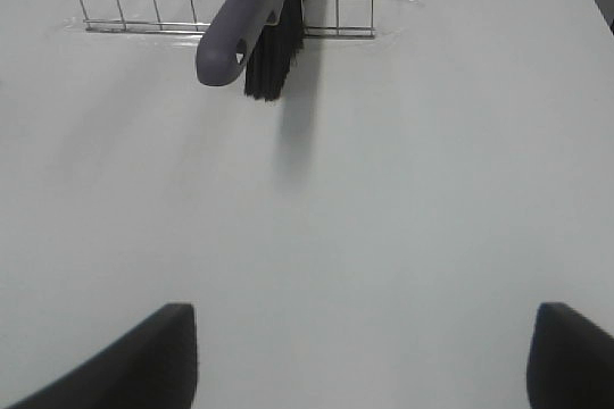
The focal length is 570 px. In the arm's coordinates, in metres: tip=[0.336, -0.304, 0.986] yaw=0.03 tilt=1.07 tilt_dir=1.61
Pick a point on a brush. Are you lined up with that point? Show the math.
Brush: at (245, 24)
Spot straight below the gripper: below the picture
Error right in the picture: about -0.076 m
Error up in the picture: about 0.285 m
Picture right, in the arm's axes = (cos(yaw), sin(yaw)) = (cos(0.03), sin(0.03)) = (1.000, 0.030)
Picture up, in the arm's axes = (-sin(yaw), cos(yaw)) = (-0.030, 1.000)
Move = error right * picture right + error up * picture up = -0.076 * (1.000, 0.030) + 0.285 * (-0.030, 1.000) = (-0.085, 0.283) m
New position = tip + move = (0.336, -0.304) + (-0.085, 0.283) = (0.251, -0.021) m
Length of the move = sqrt((-0.085)^2 + 0.283^2) = 0.295 m
Lined up (within 0.02 m)? 0.295 >= 0.02, so no
